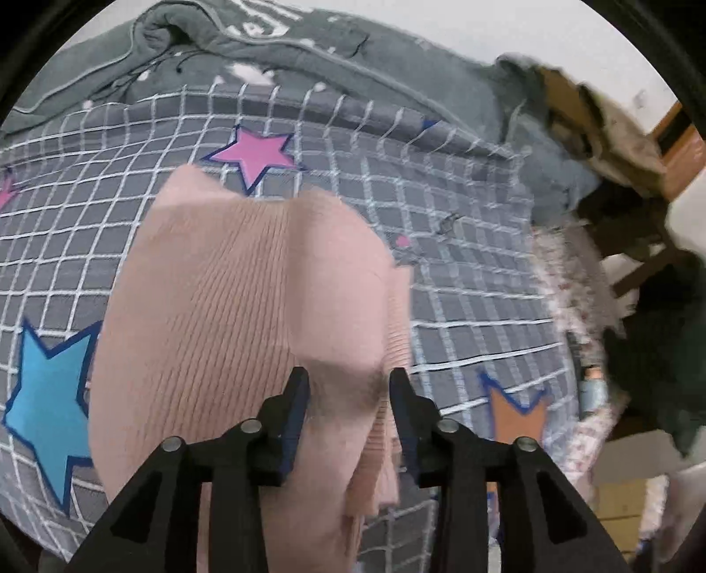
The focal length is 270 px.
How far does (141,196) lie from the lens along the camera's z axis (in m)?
0.205

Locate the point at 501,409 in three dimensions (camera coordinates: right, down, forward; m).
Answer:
(0.148, 0.100, 0.220)

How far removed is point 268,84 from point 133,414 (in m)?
0.388

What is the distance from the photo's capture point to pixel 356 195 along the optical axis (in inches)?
11.64

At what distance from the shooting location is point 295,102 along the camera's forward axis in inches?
10.84

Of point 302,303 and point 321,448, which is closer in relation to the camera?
point 321,448

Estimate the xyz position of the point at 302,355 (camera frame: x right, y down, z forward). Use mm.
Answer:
(-25, 26, 143)

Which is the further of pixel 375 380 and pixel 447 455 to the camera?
pixel 375 380

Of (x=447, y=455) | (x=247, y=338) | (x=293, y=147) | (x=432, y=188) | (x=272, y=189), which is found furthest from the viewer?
(x=432, y=188)

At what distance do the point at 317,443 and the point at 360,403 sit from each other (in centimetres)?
3.2

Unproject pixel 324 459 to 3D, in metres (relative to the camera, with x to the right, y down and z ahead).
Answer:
(-0.012, 0.075, 0.117)

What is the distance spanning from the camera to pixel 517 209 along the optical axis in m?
0.401

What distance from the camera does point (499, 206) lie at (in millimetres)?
401

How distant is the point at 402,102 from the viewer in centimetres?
30.5

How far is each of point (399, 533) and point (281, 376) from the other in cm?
17.1

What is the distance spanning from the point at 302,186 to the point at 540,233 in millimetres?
516

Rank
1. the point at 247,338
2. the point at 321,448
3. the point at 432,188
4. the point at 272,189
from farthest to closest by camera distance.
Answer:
the point at 432,188 > the point at 272,189 > the point at 247,338 > the point at 321,448

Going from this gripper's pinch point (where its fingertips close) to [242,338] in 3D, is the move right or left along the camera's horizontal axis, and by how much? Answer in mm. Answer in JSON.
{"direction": "left", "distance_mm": 58}

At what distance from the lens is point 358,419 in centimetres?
13.4

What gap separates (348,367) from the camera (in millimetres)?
144

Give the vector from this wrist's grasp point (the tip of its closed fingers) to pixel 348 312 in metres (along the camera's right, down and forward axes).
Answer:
(0.000, -0.031, 0.031)

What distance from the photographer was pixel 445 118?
1.067 feet

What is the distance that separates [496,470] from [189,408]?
13.5 cm

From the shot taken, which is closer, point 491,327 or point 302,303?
point 302,303

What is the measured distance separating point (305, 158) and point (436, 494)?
38.3cm

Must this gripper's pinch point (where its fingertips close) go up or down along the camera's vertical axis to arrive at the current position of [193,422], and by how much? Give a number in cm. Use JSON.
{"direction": "down", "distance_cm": 2.3}

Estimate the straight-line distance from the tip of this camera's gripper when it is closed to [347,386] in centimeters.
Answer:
1.1
